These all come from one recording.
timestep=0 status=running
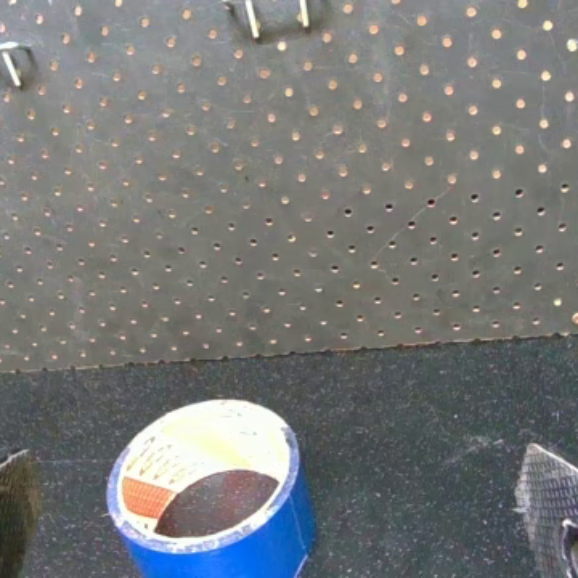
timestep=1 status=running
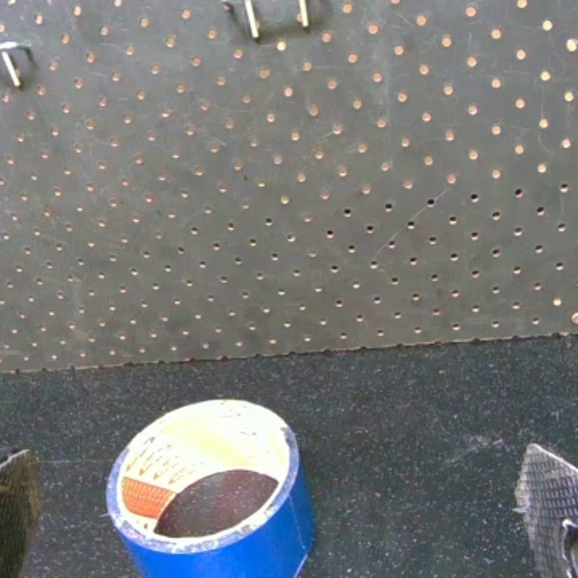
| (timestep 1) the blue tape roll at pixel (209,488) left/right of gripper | left |
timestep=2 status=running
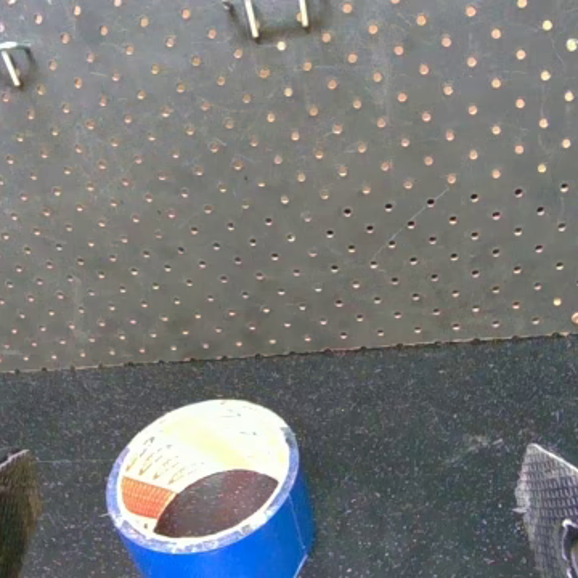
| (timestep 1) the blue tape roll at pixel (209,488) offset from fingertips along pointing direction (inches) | 5.2 |
